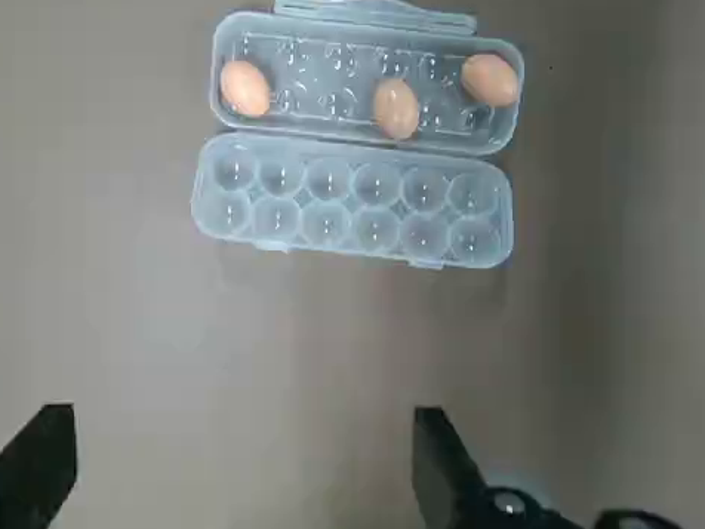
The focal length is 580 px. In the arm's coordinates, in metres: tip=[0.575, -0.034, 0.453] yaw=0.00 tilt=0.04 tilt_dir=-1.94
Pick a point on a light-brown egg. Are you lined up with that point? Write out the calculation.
Light-brown egg: at (396, 101)
Going straight down, the gripper lands at: (282, 213)
Gap right in the image: about 0.109 m
Gap up in the image: about 0.107 m
Image right, in the arm's axes = (cos(yaw), sin(yaw)) = (cos(0.00), sin(0.00)) = (1.000, 0.000)
Image up, in the arm's axes = (-sin(yaw), cos(yaw)) = (0.000, 1.000)
Move = gap right * image right + gap up * image up = 0.109 * (1.000, 0.000) + 0.107 * (0.000, 1.000) = (0.109, 0.107) m
New position = tip + move = (0.575, -0.034) + (0.109, 0.107) = (0.684, 0.073) m
Length of the move = sqrt(0.109^2 + 0.107^2) = 0.153 m
Lined up (within 0.02 m)? 0.153 >= 0.02, so no
